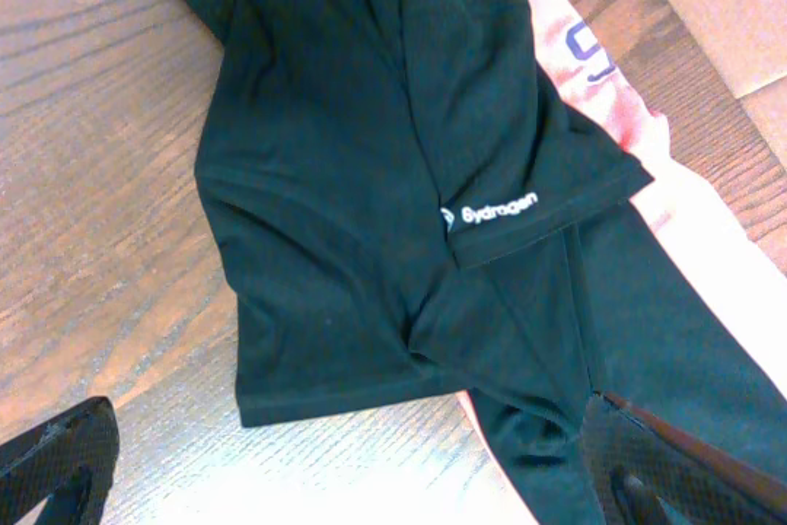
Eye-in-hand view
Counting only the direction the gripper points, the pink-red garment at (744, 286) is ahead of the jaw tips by 8.9in.
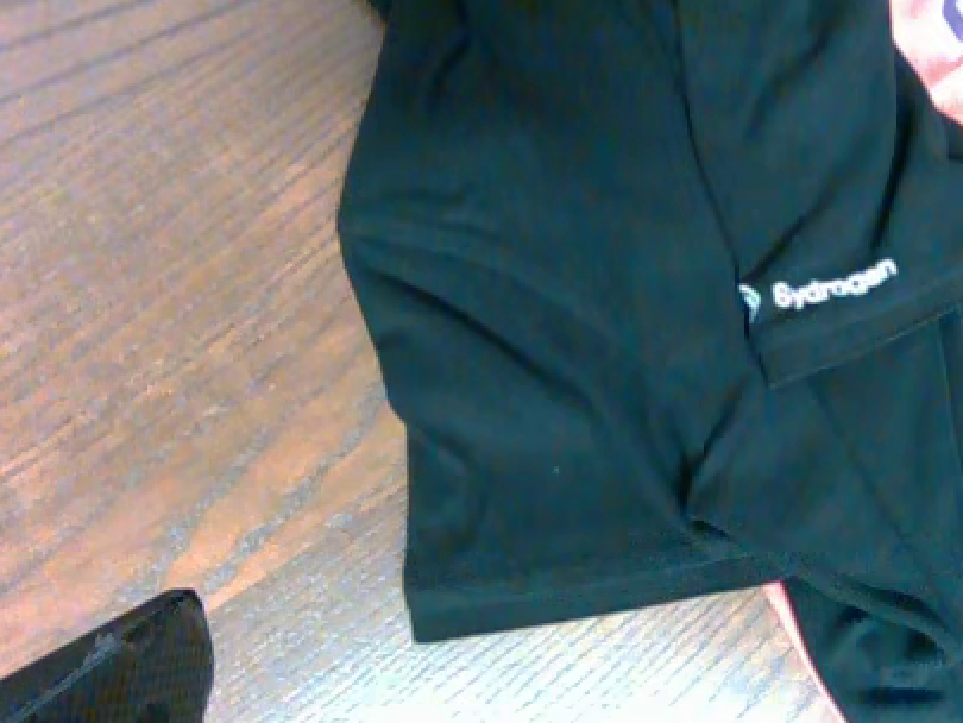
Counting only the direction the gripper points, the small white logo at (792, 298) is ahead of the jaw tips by 8.4in.
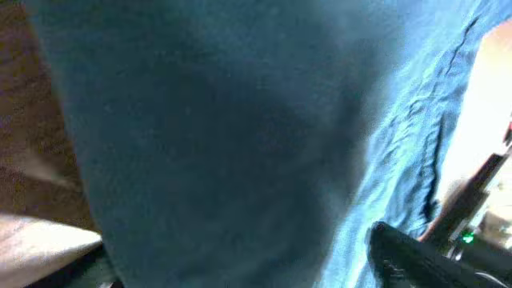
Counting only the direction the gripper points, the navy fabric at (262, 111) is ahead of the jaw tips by 0.9in.
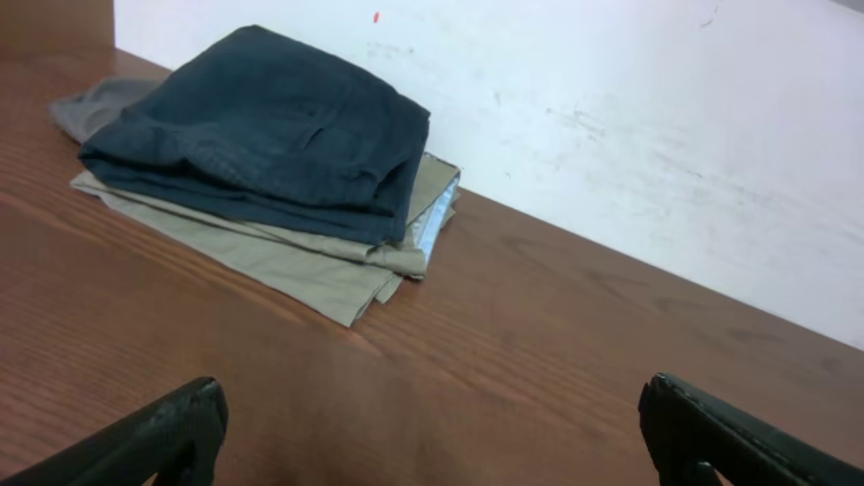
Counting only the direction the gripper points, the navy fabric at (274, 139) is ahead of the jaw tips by 13.4in.
